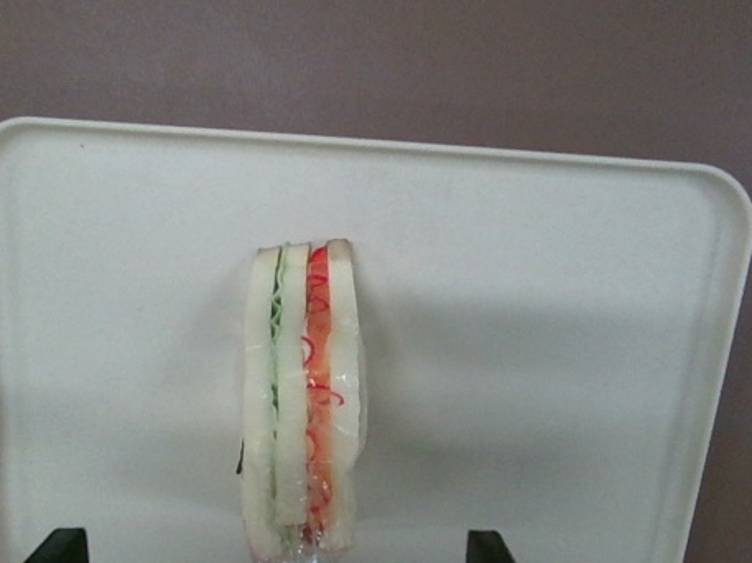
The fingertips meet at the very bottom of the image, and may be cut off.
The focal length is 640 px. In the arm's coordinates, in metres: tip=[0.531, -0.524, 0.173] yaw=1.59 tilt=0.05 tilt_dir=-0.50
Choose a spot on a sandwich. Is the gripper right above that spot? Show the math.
Sandwich: pixel (301, 414)
Spot straight below the gripper: (305, 412)
Gap right in the picture ≈ -0.002 m
Gap up in the picture ≈ -0.001 m
Picture right, in the arm's axes = (cos(yaw), sin(yaw)) = (cos(1.59), sin(1.59)) = (-0.019, 1.000)
Picture up, in the arm's axes = (-sin(yaw), cos(yaw)) = (-1.000, -0.019)
Move = gap right × picture right + gap up × picture up = -0.002 × (-0.019, 1.000) + (-0.001) × (-1.000, -0.019) = (0.001, -0.002) m
Target = tip + move = (0.531, -0.524) + (0.001, -0.002) = (0.532, -0.526) m
Distance to move = √(0.001² + (-0.002)²) = 0.002 m
Lined up (within 0.02 m)? 0.002 < 0.02, so yes
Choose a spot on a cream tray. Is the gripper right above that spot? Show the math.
Cream tray: pixel (97, 308)
Spot straight below the gripper: (305, 412)
Gap right in the picture ≈ -0.109 m
Gap up in the picture ≈ 0.031 m
Picture right, in the arm's axes = (cos(yaw), sin(yaw)) = (cos(1.59), sin(1.59)) = (-0.019, 1.000)
Picture up, in the arm's axes = (-sin(yaw), cos(yaw)) = (-1.000, -0.019)
Move = gap right × picture right + gap up × picture up = -0.109 × (-0.019, 1.000) + 0.031 × (-1.000, -0.019) = (-0.029, -0.110) m
Target = tip + move = (0.531, -0.524) + (-0.029, -0.110) = (0.502, -0.634) m
Distance to move = √((-0.029)² + (-0.110)²) = 0.114 m
Lined up (within 0.02 m)? 0.114 ≥ 0.02, so no
